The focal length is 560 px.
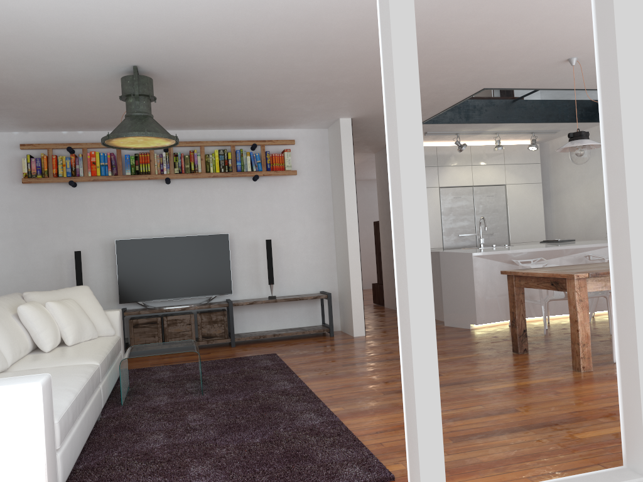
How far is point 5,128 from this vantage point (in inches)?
230

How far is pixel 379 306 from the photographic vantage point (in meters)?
9.18

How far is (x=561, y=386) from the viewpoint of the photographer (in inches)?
149

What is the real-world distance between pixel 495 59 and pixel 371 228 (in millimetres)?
8380

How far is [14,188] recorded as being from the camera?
6.02 metres

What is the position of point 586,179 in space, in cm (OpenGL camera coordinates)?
(388, 91, -816)

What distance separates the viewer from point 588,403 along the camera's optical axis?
3393mm

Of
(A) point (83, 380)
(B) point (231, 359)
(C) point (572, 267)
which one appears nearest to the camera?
(A) point (83, 380)

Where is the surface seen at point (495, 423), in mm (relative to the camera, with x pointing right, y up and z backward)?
(975, -1028, -3128)

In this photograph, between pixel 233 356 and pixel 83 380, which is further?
pixel 233 356

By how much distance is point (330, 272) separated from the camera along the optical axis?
6.87 m

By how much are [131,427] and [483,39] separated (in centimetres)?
361

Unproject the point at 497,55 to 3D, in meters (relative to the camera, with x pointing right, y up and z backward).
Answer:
(1.42, 1.50, -4.50)

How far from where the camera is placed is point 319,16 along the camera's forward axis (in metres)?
3.51

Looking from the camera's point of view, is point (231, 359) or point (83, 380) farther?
point (231, 359)

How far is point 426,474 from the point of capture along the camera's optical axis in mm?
1772

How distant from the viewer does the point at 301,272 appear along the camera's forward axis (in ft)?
22.2

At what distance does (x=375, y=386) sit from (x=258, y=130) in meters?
3.72

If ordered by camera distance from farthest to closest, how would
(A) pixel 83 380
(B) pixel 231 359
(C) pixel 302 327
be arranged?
1. (C) pixel 302 327
2. (B) pixel 231 359
3. (A) pixel 83 380

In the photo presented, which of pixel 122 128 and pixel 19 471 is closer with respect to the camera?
pixel 19 471

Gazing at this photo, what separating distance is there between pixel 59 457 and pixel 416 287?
176 cm

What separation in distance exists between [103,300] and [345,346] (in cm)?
275

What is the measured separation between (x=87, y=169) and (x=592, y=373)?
5257 millimetres
